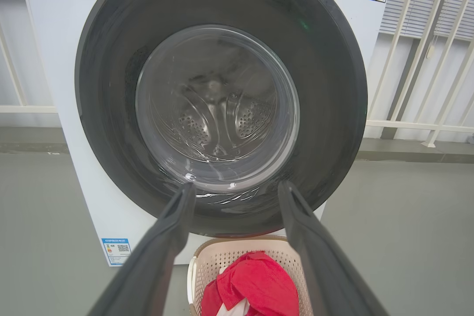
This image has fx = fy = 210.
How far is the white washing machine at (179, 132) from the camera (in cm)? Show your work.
Actual size: about 58.8 cm
Edges: (64, 132), (362, 132)
Size in the image = 362 - 64 = 298 px
Distance from the camera = focal length * actual size / size in the image = 210 * 58.8 / 298 = 41.4 cm
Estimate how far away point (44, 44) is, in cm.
36.1
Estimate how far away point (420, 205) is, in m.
1.070
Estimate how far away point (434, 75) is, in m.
1.367
